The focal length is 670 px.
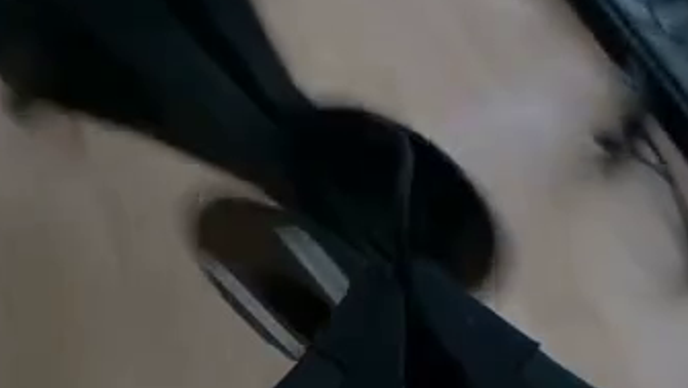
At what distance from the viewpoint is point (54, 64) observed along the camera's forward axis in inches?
5.80

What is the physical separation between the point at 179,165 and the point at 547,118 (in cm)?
21.9

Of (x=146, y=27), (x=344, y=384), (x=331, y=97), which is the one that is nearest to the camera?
(x=344, y=384)

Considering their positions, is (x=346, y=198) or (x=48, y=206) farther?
(x=48, y=206)

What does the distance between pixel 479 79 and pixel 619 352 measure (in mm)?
173

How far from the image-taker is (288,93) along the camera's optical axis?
157 mm

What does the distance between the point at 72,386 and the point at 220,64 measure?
0.153 metres

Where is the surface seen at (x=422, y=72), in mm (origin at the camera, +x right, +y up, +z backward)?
(45, 71, -388)

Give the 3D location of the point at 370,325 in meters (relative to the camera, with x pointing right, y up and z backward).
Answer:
(0.003, -0.016, -0.080)

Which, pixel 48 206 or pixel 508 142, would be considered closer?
pixel 48 206

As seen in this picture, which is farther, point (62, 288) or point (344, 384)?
point (62, 288)

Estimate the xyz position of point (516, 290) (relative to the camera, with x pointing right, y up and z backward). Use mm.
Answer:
(82, -46, -322)

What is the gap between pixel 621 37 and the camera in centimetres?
44.2

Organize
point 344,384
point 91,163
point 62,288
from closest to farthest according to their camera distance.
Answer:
point 344,384 < point 62,288 < point 91,163

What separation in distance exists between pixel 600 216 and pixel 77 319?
0.878 ft

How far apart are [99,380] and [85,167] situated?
0.316 feet

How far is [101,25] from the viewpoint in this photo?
0.137 metres

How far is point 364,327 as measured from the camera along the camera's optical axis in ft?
0.260

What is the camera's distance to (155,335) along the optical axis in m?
0.260

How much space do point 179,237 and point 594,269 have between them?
207 mm

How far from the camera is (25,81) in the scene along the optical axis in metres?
0.151

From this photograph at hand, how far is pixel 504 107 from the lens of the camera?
392 mm

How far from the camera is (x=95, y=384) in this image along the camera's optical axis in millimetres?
244
